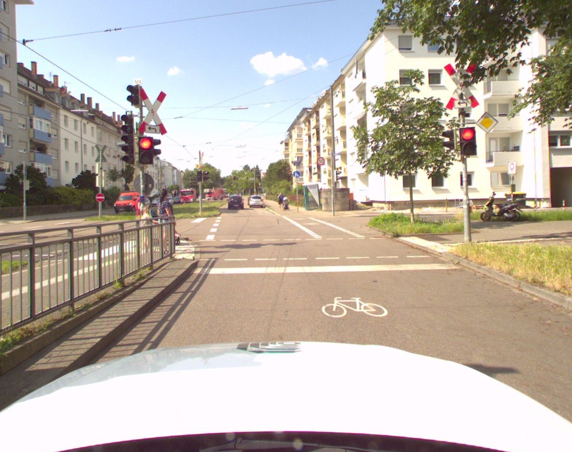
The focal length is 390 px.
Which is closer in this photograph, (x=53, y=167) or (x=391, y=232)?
(x=391, y=232)

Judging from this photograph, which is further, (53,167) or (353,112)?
(53,167)

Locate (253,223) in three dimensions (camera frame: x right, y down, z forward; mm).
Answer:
(-1749, -156, 20505)

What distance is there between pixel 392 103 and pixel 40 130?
148ft

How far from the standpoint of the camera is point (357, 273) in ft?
24.2

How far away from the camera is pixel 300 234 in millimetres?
14420

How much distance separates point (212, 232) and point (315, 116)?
49.9 metres

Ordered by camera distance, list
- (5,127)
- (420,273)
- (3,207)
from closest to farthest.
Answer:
(420,273) → (3,207) → (5,127)

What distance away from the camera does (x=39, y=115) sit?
44.3 m

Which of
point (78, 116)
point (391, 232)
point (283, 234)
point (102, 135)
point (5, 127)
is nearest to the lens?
point (391, 232)

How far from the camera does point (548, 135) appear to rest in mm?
29803

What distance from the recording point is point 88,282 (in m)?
4.86

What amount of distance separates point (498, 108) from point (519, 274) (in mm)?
31329

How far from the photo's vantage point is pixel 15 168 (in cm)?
3605

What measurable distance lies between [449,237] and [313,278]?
23.3ft

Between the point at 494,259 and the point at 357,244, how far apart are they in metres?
4.27

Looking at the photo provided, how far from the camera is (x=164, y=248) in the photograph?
318 inches

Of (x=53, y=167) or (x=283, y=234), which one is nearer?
(x=283, y=234)

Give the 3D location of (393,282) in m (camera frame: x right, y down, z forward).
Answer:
(1.72, 0.88, 6.57)

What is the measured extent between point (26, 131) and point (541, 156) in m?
51.0

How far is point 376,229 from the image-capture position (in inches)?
611

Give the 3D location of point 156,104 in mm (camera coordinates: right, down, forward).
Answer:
(-3655, -3369, 10576)

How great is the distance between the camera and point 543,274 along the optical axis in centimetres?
619
